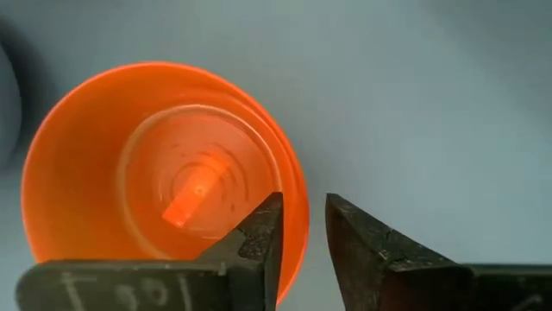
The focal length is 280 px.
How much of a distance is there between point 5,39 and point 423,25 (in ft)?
0.780

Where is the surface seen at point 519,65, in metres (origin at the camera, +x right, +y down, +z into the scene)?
(0.120, -0.045, 0.136)

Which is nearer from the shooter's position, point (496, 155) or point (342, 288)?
point (342, 288)

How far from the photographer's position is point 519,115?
0.137m

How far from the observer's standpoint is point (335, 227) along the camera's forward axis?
8.9cm

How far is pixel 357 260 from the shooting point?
7.2cm

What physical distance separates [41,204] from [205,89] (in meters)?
0.075

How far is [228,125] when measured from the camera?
0.427 feet

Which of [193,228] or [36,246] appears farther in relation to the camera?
[193,228]

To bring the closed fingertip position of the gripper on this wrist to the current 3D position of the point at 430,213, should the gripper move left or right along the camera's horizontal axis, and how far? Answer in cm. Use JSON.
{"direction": "right", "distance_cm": 6.9}

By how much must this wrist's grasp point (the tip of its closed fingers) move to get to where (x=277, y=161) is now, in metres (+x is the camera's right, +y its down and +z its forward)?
(-0.010, -0.016, 0.017)

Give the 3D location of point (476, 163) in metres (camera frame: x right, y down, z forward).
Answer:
(0.102, 0.004, 0.140)

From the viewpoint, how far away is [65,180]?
11.0 centimetres

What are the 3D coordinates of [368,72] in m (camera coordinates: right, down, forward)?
(0.048, -0.043, 0.144)

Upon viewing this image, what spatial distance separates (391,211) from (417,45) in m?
0.086

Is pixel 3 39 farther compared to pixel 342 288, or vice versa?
pixel 3 39

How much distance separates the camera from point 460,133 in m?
0.140

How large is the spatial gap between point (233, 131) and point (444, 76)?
4.34 inches

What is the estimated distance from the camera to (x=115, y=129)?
0.118m

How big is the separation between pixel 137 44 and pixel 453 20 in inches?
6.66

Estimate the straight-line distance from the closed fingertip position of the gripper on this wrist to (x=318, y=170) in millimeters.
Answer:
42

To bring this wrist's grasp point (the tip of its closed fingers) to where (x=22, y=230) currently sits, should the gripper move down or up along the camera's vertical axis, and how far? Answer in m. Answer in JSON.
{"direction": "down", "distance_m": 0.027}

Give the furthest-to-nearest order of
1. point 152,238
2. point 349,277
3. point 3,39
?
point 3,39 > point 152,238 > point 349,277

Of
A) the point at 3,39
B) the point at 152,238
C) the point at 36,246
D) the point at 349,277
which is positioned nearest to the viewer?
the point at 349,277

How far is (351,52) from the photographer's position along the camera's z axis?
0.474 feet

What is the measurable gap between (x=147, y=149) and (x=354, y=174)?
0.104 m

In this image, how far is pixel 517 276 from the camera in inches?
1.30
